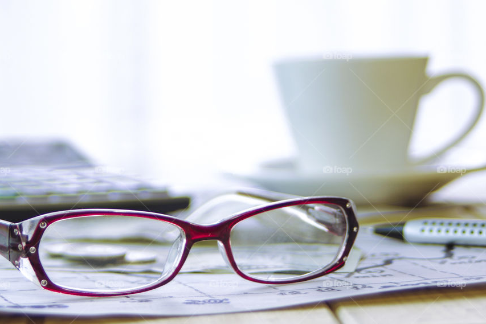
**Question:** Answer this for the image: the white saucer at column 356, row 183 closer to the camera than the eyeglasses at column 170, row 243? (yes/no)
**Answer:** no

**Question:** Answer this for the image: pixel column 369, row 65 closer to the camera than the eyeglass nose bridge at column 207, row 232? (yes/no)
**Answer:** no

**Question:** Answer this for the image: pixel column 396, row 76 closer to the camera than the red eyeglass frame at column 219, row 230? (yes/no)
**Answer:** no

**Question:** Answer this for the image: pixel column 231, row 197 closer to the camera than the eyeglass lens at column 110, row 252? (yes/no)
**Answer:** no

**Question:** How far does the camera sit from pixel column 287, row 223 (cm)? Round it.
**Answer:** It's about 36 centimeters away.

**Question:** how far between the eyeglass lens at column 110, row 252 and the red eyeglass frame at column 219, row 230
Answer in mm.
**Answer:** About 49 millimeters apart.

